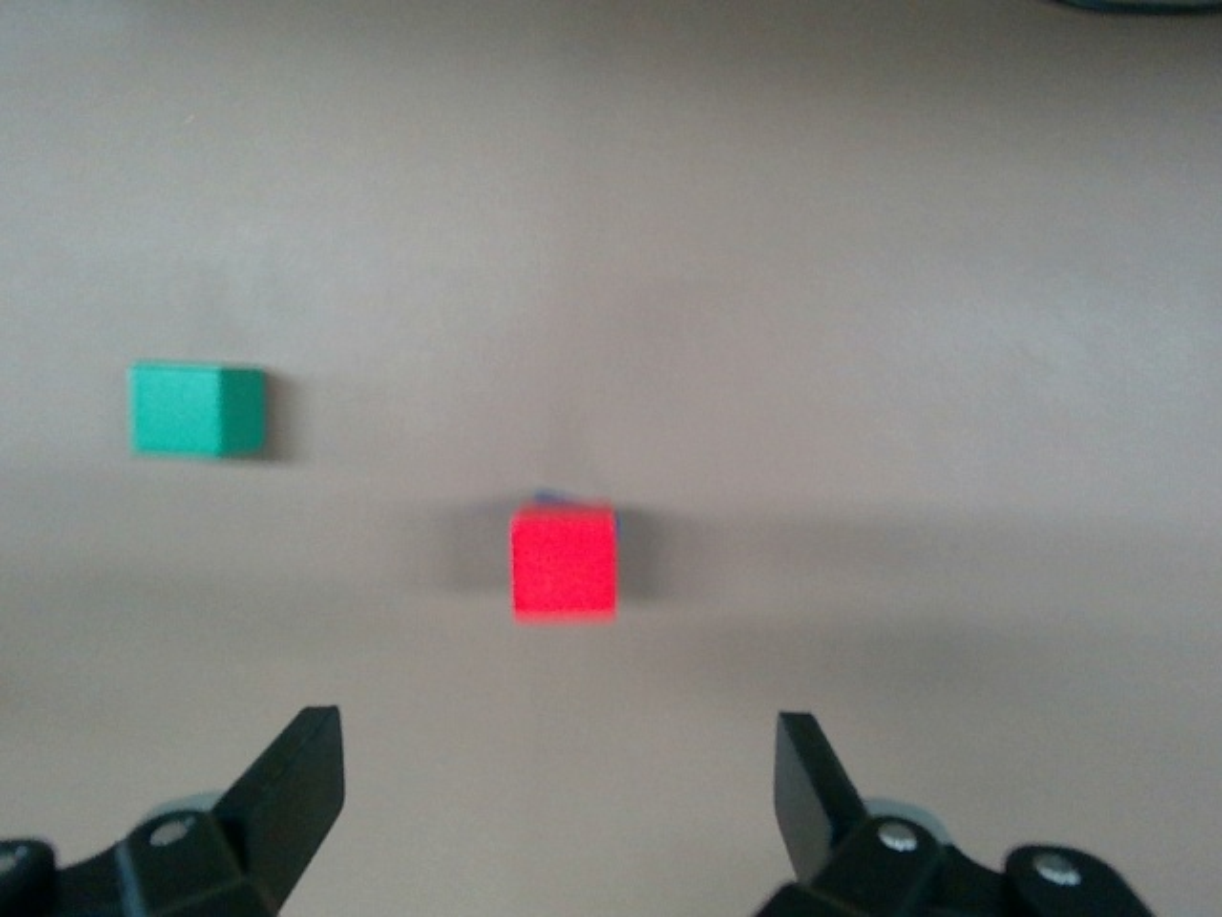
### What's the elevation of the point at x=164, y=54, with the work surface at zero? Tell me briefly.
Relative to the work surface, the height of the point at x=164, y=54 is 0.0 in.

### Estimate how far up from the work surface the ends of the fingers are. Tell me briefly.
The fingertips are 11.0 in off the work surface.

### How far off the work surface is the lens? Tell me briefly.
The camera is 17.1 in above the work surface.

